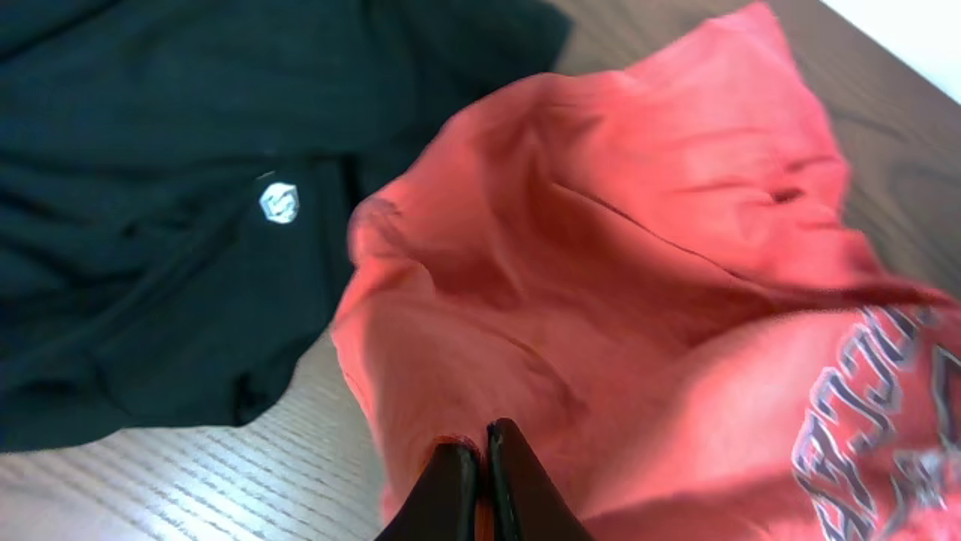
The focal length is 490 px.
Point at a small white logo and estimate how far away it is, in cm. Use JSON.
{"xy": [278, 200], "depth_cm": 23.3}
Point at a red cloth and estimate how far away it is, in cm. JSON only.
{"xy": [619, 290], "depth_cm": 28.4}
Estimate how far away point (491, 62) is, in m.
0.298
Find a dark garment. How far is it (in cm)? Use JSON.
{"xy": [185, 102], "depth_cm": 25.5}
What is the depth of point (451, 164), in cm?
27.2
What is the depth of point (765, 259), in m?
0.309
